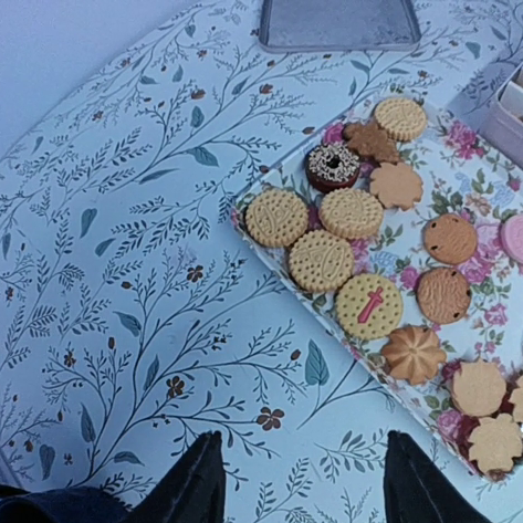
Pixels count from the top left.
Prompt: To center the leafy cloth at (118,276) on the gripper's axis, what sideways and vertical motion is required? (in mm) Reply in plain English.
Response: Aligning the claw with the leafy cloth at (118,276) in gripper coordinates takes 159mm to the left and 54mm down.

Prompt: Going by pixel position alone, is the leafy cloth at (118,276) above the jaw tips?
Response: Yes.

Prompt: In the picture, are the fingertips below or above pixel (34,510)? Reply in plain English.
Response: In the picture, the fingertips are above pixel (34,510).

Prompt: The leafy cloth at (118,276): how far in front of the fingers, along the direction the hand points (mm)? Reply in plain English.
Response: The axial distance from the jaws to the leafy cloth at (118,276) is 200mm.

